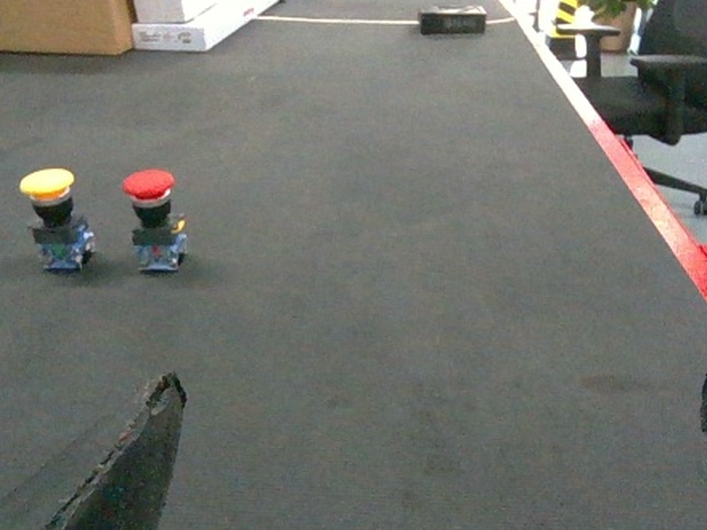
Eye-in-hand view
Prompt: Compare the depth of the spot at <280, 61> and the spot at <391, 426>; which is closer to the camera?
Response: spot at <391, 426>

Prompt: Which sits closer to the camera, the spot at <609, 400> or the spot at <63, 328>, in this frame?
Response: spot at <609, 400>

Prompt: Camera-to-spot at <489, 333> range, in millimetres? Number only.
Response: 472

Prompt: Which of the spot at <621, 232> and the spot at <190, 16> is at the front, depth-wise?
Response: spot at <621, 232>

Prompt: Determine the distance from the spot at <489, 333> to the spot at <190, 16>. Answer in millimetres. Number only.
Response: 965

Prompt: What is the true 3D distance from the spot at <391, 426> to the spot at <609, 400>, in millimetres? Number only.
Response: 143

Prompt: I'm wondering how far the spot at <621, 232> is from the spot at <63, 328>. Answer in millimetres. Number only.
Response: 491

